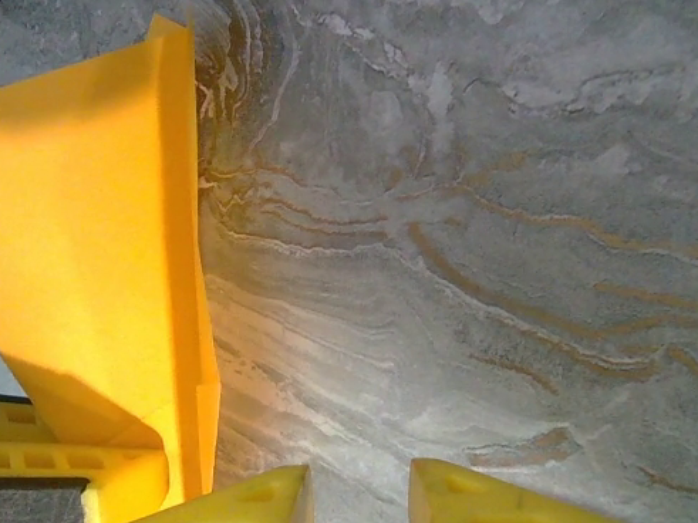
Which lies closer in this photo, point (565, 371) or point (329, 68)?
point (565, 371)

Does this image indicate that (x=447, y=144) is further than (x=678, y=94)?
Yes

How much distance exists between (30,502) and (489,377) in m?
0.111

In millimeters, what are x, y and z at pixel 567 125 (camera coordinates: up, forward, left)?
(23, 93, -37)

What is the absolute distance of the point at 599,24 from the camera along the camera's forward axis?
0.088 m

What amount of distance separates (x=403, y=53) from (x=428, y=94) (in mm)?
11

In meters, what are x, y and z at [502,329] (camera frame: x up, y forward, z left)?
(-0.013, 0.106, -0.029)

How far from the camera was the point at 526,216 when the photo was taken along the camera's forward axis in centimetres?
10.0

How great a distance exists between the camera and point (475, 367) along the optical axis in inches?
4.35

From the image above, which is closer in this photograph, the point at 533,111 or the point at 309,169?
the point at 533,111

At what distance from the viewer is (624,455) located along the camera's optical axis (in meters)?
0.092

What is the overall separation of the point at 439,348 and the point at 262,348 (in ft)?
0.198

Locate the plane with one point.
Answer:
(70, 250)

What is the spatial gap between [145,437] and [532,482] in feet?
0.366

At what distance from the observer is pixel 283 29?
0.137 metres

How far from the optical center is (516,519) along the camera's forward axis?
2.74 inches

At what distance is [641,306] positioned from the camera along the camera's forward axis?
8.8 centimetres

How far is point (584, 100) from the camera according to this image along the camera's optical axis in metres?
0.091
